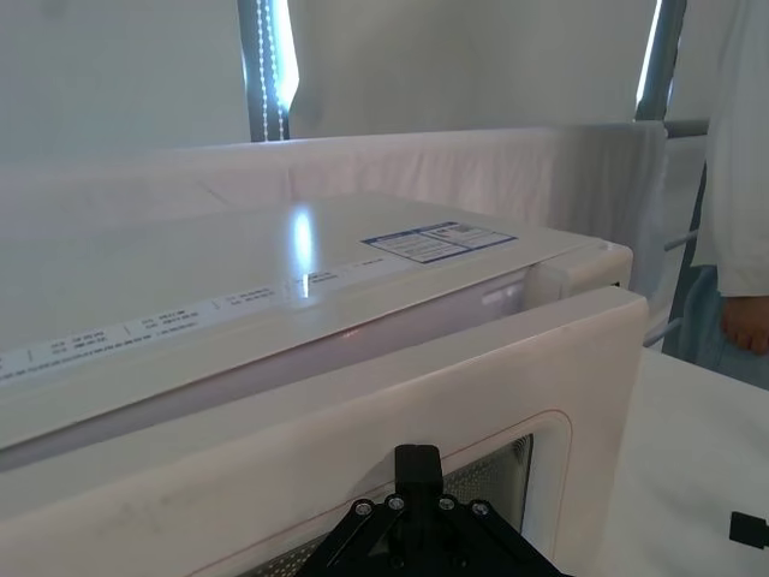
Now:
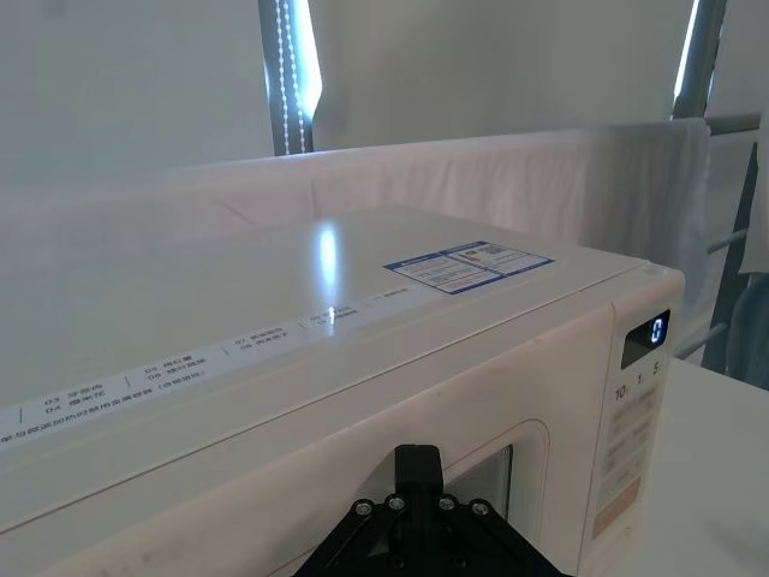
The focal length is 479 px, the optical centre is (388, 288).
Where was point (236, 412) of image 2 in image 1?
[232, 350]
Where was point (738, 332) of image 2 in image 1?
[690, 322]
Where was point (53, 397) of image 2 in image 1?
[59, 341]
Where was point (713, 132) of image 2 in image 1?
[670, 135]
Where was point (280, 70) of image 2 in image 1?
[260, 61]
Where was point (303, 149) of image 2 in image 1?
[281, 137]
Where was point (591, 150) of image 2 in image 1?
[557, 147]
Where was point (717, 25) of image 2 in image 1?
[676, 35]
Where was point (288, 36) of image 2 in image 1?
[269, 29]
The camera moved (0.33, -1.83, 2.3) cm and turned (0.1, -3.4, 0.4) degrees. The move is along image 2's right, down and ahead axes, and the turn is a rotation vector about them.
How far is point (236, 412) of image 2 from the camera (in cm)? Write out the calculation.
Match in image 1: (232, 350)
Lens distortion: small
Corrected for the turn = (232, 350) rotated by (-0.1, 3.4, -0.4) degrees = (263, 351)
Disparity in y = 351 - 412 = -61 px
Pixels from centre = 351 - 288 = 63 px
Depth = (focal length · move down - pixels from centre · move ahead) / disparity = (479 · (-1.83) - 63 · 2.3) / (-61) = (-876.57 - 144.9) / (-61) = -1021.47 / (-61) = 16.7 cm
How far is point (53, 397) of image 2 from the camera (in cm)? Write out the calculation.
Match in image 1: (59, 341)
Lens distortion: small
Corrected for the turn = (59, 341) rotated by (-0.1, 3.4, -0.4) degrees = (100, 342)
Disparity in y = 342 - 397 = -55 px
Pixels from centre = 342 - 288 = 54 px
Depth = (focal length · move down - pixels from centre · move ahead) / disparity = (479 · (-1.83) - 54 · 2.3) / (-55) = (-876.57 - 124.2) / (-55) = -1000.77 / (-55) = 18.2 cm
